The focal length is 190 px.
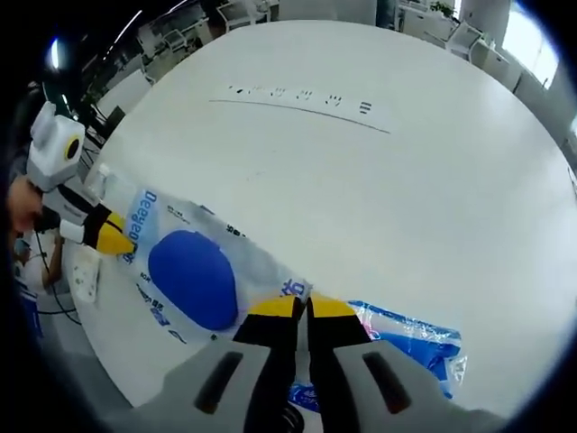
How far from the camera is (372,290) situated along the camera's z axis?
13.3cm

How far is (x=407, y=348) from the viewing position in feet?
0.346

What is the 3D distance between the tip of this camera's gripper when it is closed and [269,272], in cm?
3.7

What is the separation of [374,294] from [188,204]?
19.0 centimetres

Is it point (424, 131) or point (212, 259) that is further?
point (424, 131)

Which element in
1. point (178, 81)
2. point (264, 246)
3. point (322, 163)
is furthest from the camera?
point (178, 81)

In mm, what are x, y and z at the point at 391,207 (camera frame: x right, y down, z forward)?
(83, -2, 157)

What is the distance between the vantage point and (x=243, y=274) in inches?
5.65

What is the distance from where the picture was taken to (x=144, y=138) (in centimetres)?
26.8

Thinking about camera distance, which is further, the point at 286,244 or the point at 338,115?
the point at 338,115

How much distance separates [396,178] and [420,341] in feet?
0.503

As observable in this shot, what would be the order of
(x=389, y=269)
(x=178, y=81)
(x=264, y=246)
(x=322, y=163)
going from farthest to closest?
(x=178, y=81), (x=322, y=163), (x=264, y=246), (x=389, y=269)

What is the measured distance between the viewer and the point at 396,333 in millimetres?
115

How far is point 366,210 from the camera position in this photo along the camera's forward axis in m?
0.159

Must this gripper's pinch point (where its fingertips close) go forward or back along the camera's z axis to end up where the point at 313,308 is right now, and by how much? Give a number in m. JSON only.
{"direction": "back", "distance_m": 0.033}

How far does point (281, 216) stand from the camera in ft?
0.547

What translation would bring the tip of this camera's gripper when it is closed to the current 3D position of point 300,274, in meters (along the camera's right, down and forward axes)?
(-0.010, -0.004, 0.018)

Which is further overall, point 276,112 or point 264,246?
point 276,112

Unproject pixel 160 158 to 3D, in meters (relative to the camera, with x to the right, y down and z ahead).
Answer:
(-0.213, -0.079, 0.229)

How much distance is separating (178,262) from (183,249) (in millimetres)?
15

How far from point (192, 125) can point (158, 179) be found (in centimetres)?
10.0

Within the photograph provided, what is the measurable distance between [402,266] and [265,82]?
31.8 cm

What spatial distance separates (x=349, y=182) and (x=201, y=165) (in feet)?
0.558

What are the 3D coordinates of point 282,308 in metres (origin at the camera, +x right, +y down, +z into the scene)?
(-0.008, 0.050, 0.088)

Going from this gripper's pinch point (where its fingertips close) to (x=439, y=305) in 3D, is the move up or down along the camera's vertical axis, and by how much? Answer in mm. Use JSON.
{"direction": "down", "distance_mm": 28}

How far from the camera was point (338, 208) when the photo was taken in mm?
163

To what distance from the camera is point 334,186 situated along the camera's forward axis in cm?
17.2
